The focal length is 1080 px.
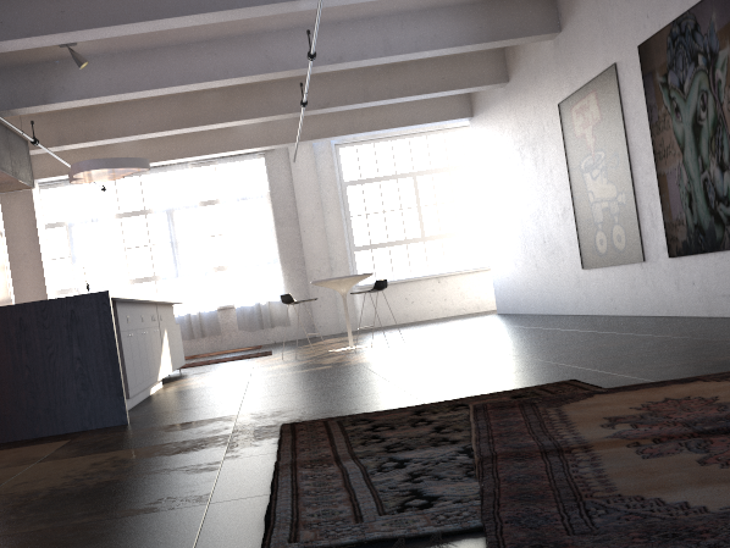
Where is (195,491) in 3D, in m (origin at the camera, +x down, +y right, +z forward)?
(0.84, -0.65, 4.12)

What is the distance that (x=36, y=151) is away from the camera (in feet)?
51.7

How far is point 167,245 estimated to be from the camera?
69.5 feet

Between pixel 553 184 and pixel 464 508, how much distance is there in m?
12.0

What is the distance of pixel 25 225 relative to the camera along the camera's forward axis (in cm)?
1822

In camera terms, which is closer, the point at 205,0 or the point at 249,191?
the point at 205,0

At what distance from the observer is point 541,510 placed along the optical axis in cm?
277

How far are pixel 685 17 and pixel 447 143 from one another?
40.8ft

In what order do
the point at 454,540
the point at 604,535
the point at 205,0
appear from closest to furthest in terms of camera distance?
the point at 604,535 → the point at 454,540 → the point at 205,0

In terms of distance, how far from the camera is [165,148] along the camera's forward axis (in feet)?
60.9

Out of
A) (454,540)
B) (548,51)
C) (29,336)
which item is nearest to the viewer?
(454,540)

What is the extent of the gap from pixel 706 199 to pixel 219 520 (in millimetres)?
7370

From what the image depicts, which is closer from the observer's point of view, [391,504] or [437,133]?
[391,504]

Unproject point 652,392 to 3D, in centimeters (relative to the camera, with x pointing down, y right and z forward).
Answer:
(54, 129, 493)

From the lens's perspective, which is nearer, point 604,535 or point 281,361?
point 604,535

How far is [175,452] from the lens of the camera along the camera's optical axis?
5.49 meters

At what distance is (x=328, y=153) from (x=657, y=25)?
11.7 metres

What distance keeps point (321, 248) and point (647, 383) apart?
1615 centimetres

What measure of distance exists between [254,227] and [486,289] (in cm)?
482

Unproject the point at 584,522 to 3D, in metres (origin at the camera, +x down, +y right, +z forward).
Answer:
(0.61, 0.53, 2.64)

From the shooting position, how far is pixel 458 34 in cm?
1321

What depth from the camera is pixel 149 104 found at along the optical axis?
51.6 ft

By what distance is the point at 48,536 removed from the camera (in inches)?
142
